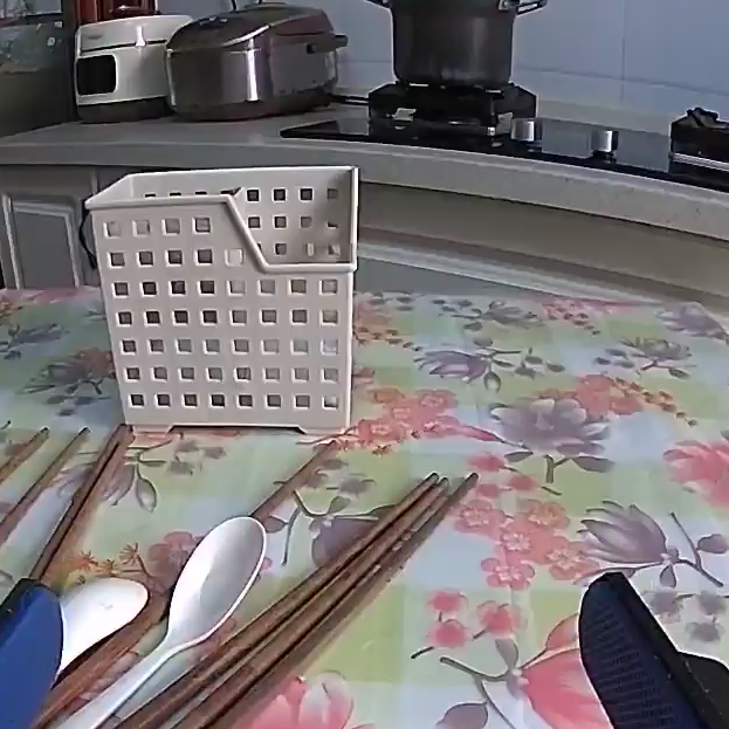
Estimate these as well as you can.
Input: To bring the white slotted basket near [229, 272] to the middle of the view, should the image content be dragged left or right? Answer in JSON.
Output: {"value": "right"}
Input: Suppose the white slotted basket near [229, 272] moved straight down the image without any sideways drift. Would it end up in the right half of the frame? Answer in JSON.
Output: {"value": "no"}
